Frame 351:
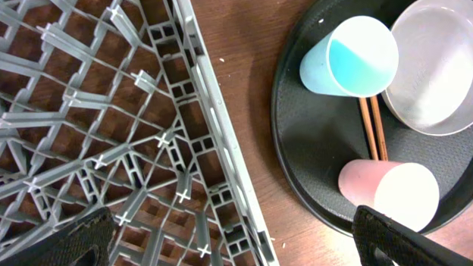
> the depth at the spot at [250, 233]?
27.6 cm
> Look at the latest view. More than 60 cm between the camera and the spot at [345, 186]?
Nope
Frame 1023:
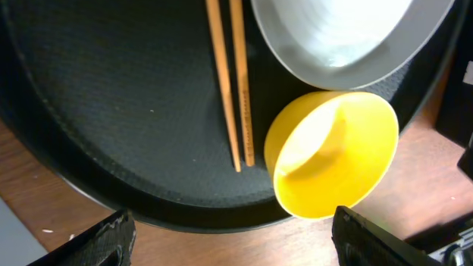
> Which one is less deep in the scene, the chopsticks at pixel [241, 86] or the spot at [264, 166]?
The chopsticks at pixel [241, 86]
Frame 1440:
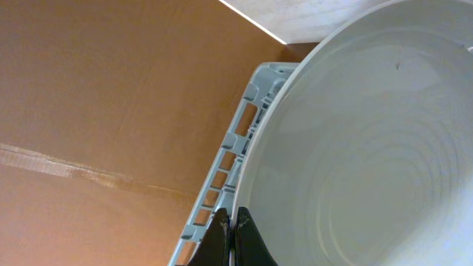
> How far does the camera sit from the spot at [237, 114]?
43.7 cm
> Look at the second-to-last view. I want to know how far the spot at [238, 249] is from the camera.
28.7 cm
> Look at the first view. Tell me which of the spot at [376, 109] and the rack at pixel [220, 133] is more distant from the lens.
The spot at [376, 109]
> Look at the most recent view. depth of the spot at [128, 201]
52.0 cm
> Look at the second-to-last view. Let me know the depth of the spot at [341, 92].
19.1 cm
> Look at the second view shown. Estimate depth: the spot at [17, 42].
14.4 cm
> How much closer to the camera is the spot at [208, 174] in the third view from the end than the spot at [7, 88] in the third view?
9.2 cm
